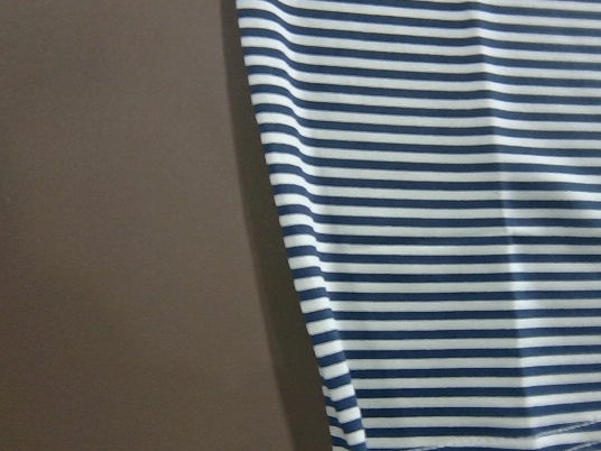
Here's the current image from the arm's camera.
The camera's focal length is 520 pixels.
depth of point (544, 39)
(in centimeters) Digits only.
18.6
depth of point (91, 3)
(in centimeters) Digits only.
17.1
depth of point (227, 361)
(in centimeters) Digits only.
16.7
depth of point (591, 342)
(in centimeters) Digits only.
17.7
